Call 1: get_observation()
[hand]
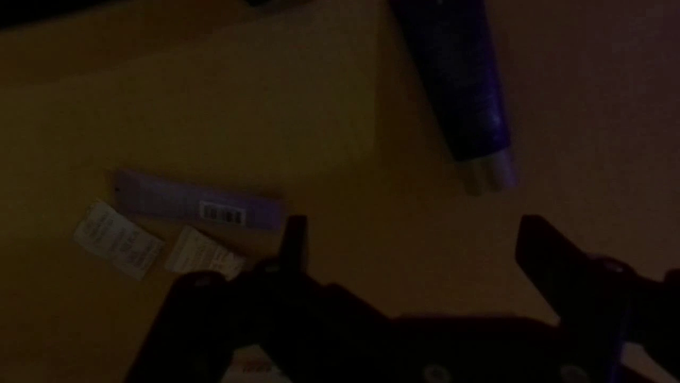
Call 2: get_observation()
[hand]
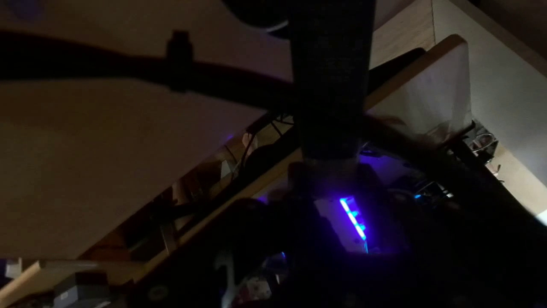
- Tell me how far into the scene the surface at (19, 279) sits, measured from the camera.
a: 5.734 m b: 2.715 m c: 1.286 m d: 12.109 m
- c
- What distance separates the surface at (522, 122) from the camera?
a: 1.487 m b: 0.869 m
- a
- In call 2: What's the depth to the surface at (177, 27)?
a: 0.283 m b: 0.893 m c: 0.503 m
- a
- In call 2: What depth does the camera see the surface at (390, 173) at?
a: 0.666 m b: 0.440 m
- a
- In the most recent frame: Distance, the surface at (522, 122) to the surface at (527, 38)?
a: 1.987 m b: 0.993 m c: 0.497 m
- c
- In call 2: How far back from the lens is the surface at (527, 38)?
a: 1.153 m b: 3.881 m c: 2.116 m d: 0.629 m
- a
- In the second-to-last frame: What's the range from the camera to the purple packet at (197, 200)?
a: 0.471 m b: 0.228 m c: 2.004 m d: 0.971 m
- b
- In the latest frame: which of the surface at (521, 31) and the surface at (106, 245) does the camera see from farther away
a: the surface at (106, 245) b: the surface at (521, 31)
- a
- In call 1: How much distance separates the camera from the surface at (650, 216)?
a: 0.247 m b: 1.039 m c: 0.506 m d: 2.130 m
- a
